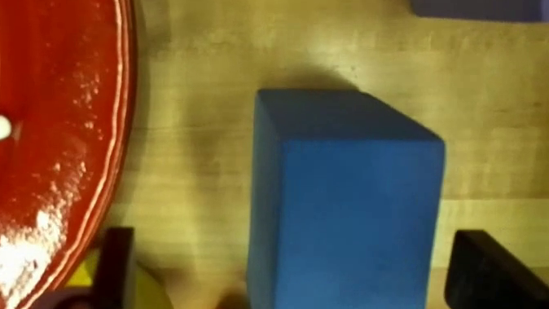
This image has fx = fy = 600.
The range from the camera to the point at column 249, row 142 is 0.212 m.
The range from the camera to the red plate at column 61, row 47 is 0.180 m.
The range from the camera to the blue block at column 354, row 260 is 0.141 m.
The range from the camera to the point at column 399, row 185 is 0.137 m.
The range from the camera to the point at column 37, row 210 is 0.190 m.
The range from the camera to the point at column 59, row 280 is 0.190 m.
